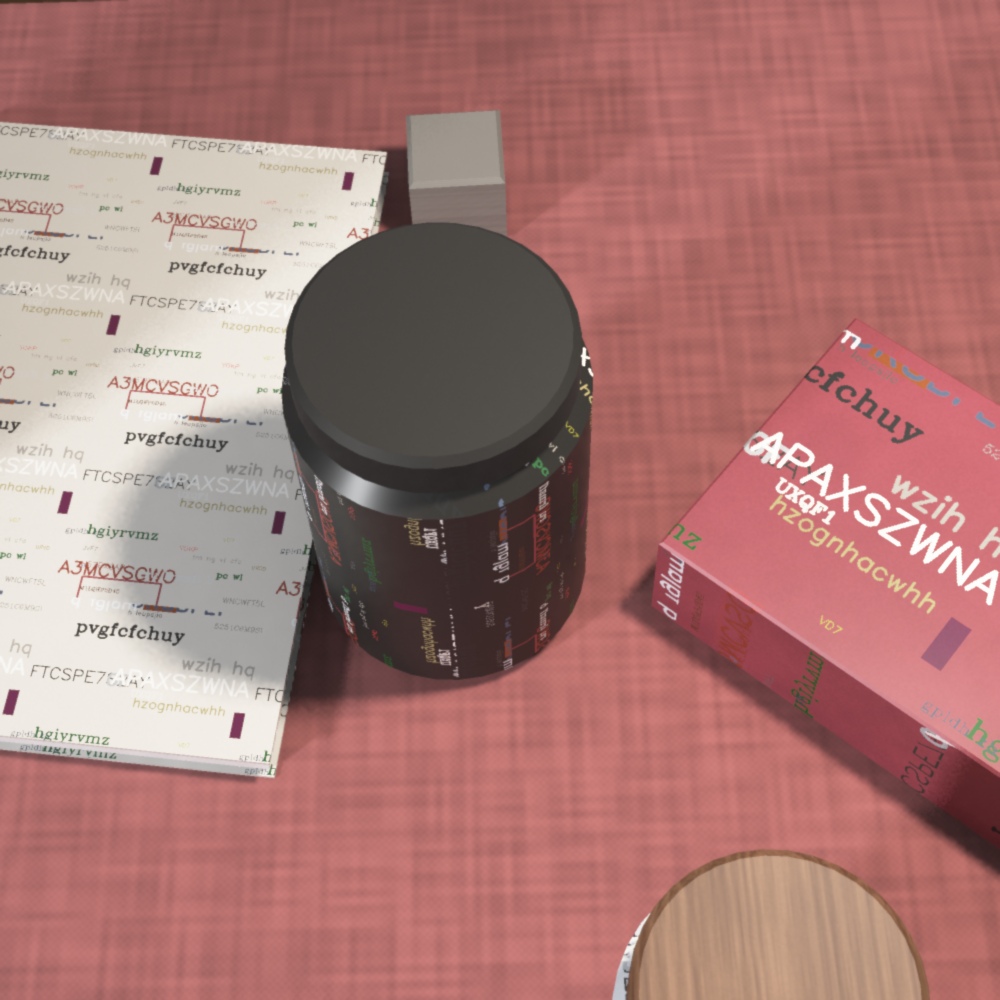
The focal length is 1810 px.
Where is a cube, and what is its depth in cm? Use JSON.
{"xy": [457, 169], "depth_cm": 55.1}
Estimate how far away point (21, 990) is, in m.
0.460
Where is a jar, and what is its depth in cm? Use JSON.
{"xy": [442, 445], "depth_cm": 40.1}
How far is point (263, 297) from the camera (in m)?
0.552
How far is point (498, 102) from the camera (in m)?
0.603
